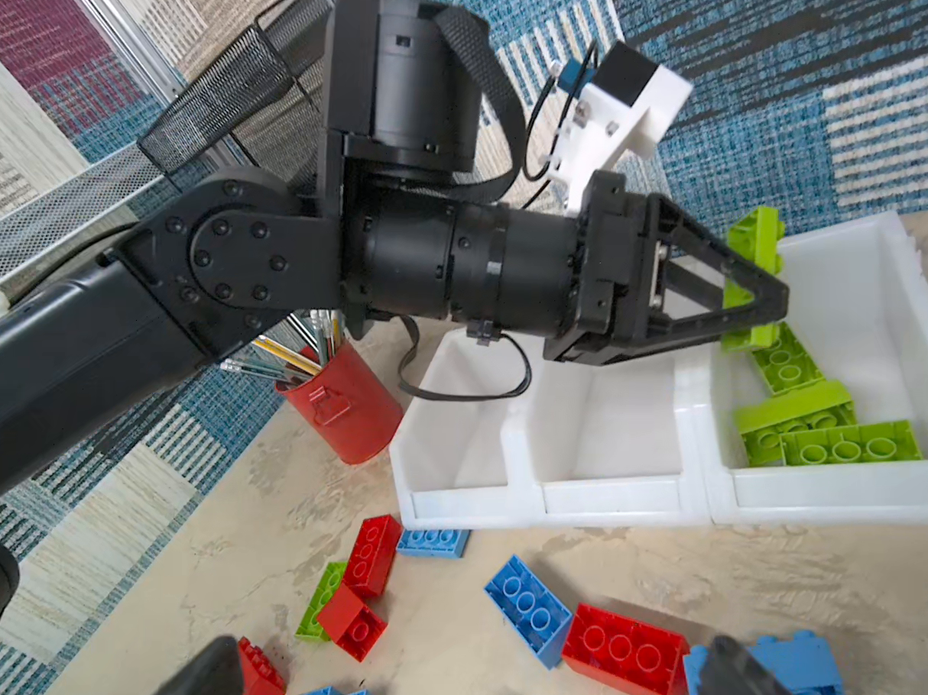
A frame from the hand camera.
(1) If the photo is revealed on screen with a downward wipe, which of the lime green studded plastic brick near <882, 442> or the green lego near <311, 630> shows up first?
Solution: the lime green studded plastic brick
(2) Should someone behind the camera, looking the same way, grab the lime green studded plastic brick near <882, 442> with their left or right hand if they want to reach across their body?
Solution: left
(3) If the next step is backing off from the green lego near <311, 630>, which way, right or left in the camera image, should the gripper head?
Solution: right
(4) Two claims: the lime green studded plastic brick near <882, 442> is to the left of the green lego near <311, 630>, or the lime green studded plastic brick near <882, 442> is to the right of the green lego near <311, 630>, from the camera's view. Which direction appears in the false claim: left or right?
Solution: left
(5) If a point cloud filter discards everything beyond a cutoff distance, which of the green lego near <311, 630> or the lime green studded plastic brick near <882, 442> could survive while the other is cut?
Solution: the lime green studded plastic brick
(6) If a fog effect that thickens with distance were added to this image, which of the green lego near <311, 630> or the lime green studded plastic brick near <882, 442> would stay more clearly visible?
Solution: the lime green studded plastic brick
